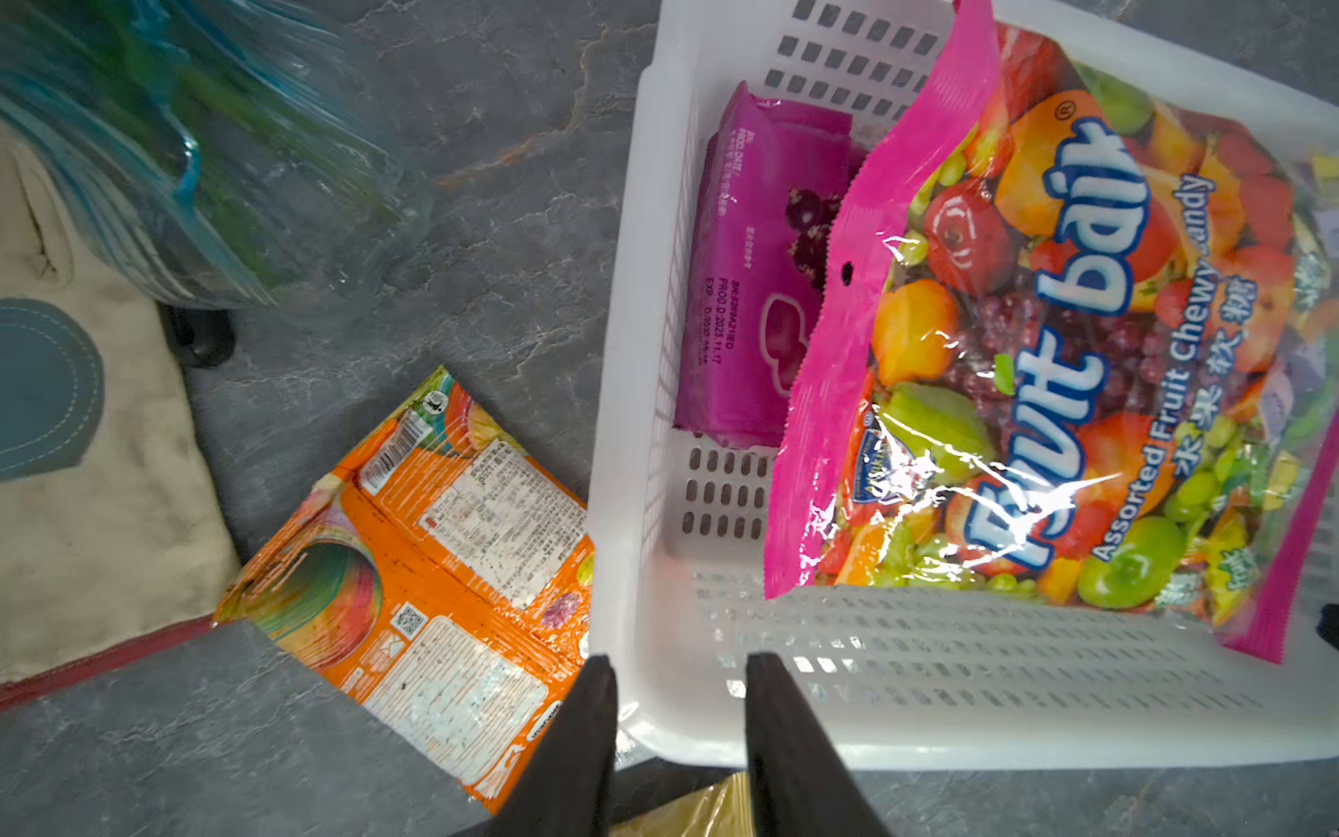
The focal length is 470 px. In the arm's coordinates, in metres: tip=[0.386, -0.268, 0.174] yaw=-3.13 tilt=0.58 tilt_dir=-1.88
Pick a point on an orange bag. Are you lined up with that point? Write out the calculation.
Orange bag: at (436, 580)
Going straight down, the gripper lands at: (643, 600)
Error right in the picture ≈ -0.080 m
Error up in the picture ≈ -0.009 m, after correcting for the viewing angle (in raw pixels, the point is above the landing spot)
Picture right, in the arm's axes = (cos(yaw), sin(yaw)) = (cos(-3.13), sin(-3.13)) = (-1.000, -0.012)
Picture up, in the arm's axes = (-sin(yaw), cos(yaw)) = (0.012, -1.000)
Move = error right * picture right + error up * picture up = -0.080 * (-1.000, -0.012) + (-0.009) * (0.012, -1.000) = (0.080, 0.010) m
Goal = tip + move = (0.386, -0.268) + (0.080, 0.010) = (0.466, -0.258) m
Length of the move = sqrt(0.080^2 + 0.010^2) = 0.081 m
Lined up (within 0.02 m)? 0.081 >= 0.02, so no
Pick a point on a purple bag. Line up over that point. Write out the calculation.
Purple bag: at (754, 253)
Going straight down, the gripper lands at: (643, 600)
Error right in the picture ≈ 0.049 m
Error up in the picture ≈ 0.116 m
Picture right, in the arm's axes = (cos(yaw), sin(yaw)) = (cos(-3.13), sin(-3.13)) = (-1.000, -0.012)
Picture up, in the arm's axes = (-sin(yaw), cos(yaw)) = (0.012, -1.000)
Move = error right * picture right + error up * picture up = 0.049 * (-1.000, -0.012) + 0.116 * (0.012, -1.000) = (-0.048, -0.117) m
Goal = tip + move = (0.386, -0.268) + (-0.048, -0.117) = (0.338, -0.385) m
Length of the move = sqrt((-0.048)^2 + (-0.117)^2) = 0.126 m
Lined up already (within 0.02 m)? 0.126 >= 0.02, so no
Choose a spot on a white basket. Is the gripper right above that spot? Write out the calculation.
White basket: at (623, 289)
Going straight down, the gripper lands at: (643, 600)
Error right in the picture ≈ -0.006 m
Error up in the picture ≈ 0.090 m
Picture right, in the arm's axes = (cos(yaw), sin(yaw)) = (cos(-3.13), sin(-3.13)) = (-1.000, -0.012)
Picture up, in the arm's axes = (-sin(yaw), cos(yaw)) = (0.012, -1.000)
Move = error right * picture right + error up * picture up = -0.006 * (-1.000, -0.012) + 0.090 * (0.012, -1.000) = (0.007, -0.090) m
Goal = tip + move = (0.386, -0.268) + (0.007, -0.090) = (0.393, -0.358) m
Length of the move = sqrt(0.007^2 + (-0.090)^2) = 0.090 m
Lined up (within 0.02 m)? 0.090 >= 0.02, so no
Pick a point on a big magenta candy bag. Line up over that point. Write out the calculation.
Big magenta candy bag: at (1051, 326)
Going straight down, the gripper lands at: (643, 600)
Error right in the picture ≈ 0.138 m
Error up in the picture ≈ 0.081 m
Picture right, in the arm's axes = (cos(yaw), sin(yaw)) = (cos(-3.13), sin(-3.13)) = (-1.000, -0.012)
Picture up, in the arm's axes = (-sin(yaw), cos(yaw)) = (0.012, -1.000)
Move = error right * picture right + error up * picture up = 0.138 * (-1.000, -0.012) + 0.081 * (0.012, -1.000) = (-0.137, -0.083) m
Goal = tip + move = (0.386, -0.268) + (-0.137, -0.083) = (0.249, -0.351) m
Length of the move = sqrt((-0.137)^2 + (-0.083)^2) = 0.160 m
Lined up already (within 0.02 m)? 0.160 >= 0.02, so no
